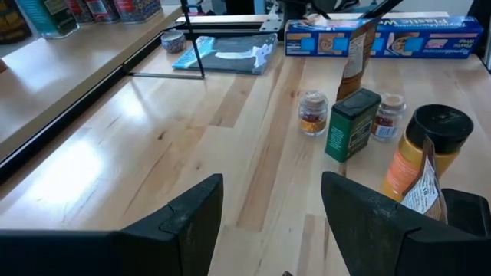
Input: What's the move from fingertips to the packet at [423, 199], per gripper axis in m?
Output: The move is 0.128 m to the right, 0.054 m down and 0.069 m forward.
